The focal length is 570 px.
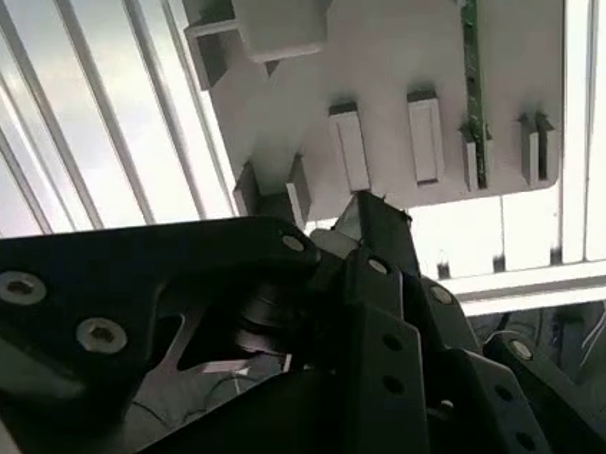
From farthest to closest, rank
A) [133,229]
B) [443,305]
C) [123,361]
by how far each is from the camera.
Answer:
[443,305], [133,229], [123,361]

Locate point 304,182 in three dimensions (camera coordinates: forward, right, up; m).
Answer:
(0.367, 0.001, 0.028)

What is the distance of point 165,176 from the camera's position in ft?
1.283

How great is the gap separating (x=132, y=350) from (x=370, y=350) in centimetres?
3.6

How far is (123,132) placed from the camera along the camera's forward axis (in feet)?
1.239

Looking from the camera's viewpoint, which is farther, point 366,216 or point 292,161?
point 292,161

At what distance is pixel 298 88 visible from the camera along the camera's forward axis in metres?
0.344

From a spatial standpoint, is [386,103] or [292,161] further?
[292,161]

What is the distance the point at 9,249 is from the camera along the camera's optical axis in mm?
81

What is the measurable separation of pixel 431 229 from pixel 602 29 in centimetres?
15.8

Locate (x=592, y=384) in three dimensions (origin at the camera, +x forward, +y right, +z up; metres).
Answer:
(1.483, 0.792, -0.431)

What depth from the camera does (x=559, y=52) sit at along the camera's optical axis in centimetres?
32.0

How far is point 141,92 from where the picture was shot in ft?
1.192

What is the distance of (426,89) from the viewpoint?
336 millimetres

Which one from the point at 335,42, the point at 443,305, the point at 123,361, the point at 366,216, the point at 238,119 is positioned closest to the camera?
the point at 123,361

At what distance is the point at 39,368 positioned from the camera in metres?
0.069

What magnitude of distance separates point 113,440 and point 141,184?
0.339 m

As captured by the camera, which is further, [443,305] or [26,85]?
[26,85]

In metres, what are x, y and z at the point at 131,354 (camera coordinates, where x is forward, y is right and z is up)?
(0.075, -0.022, -0.017)

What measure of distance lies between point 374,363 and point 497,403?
0.022 metres

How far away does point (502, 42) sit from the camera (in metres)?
0.319

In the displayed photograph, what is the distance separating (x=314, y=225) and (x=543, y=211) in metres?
0.156

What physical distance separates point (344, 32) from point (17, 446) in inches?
11.70
